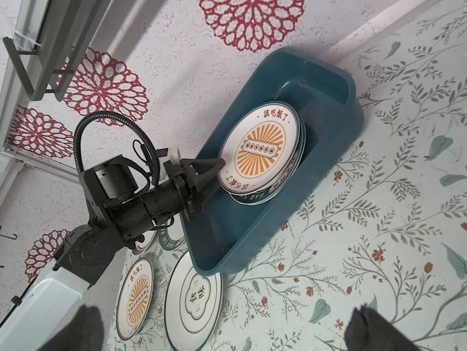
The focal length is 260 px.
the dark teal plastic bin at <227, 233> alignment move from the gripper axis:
Left 0.3 centimeters; down 22.9 centimeters.
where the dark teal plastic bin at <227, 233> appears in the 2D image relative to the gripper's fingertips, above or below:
Above.
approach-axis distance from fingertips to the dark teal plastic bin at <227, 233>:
33.4 centimeters.
